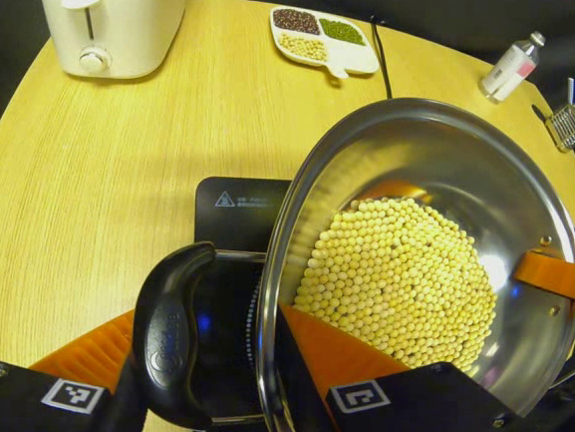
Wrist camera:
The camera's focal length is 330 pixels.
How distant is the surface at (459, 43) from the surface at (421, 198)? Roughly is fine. 56 cm
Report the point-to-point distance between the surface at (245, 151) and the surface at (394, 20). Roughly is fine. 48 cm
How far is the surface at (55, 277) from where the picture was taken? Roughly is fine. 20 cm
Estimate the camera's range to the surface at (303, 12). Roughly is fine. 41 cm
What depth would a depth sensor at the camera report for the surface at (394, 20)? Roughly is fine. 49 cm
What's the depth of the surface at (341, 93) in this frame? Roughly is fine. 36 cm
